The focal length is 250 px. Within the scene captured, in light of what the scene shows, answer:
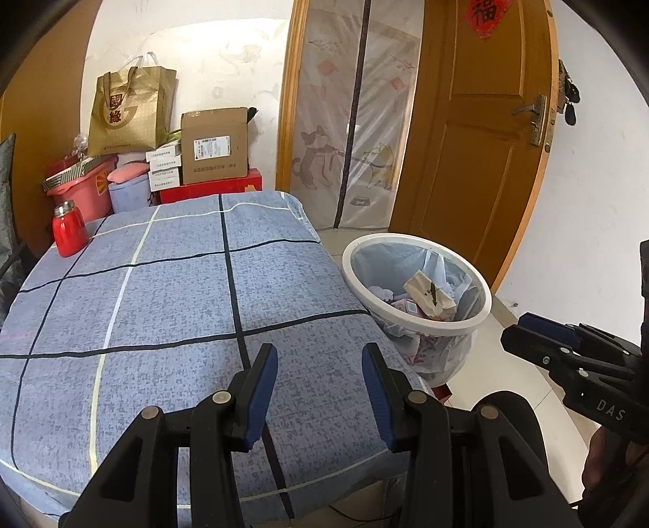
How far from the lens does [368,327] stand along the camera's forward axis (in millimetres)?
259

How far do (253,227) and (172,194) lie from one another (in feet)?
1.97

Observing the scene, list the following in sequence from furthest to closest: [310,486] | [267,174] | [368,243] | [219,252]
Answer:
[267,174] → [368,243] → [219,252] → [310,486]

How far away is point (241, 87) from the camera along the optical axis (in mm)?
734

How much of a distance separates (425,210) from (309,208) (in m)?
0.69

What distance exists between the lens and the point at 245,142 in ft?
2.49

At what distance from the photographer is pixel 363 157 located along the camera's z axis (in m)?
1.36

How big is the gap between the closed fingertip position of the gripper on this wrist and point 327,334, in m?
0.11

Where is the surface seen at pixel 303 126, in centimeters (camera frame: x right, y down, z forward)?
(-9.7, -84.4, 114.6)

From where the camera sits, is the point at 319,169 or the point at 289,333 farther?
the point at 319,169

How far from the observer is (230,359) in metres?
0.20

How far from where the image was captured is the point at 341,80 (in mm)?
1021

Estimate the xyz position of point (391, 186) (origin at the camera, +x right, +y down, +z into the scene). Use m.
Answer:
(0.468, -0.651, 1.538)

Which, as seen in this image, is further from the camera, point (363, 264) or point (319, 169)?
point (319, 169)

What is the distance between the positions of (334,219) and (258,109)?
0.90 m

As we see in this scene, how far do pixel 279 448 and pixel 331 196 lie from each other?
1.48 m

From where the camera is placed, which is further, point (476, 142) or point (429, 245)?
point (476, 142)

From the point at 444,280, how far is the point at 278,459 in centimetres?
41.2

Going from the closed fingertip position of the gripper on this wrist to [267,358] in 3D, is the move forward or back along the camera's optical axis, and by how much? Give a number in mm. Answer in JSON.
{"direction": "back", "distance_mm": 25}

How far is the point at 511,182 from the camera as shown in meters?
0.59

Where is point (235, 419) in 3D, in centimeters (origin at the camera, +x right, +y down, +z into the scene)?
(-2.8, 4.4, 6.8)

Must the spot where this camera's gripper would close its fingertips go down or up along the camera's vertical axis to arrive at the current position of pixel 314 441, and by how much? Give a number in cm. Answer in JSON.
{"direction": "down", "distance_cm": 8.1}

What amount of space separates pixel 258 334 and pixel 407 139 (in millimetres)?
1568

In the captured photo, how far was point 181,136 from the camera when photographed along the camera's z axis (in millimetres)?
642

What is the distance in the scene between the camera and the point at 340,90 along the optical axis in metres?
1.06

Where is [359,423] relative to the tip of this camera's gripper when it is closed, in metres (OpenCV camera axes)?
(0.029, 0.074, 0.041)

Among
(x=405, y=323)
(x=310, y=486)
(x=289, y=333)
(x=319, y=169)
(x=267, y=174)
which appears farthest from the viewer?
(x=319, y=169)
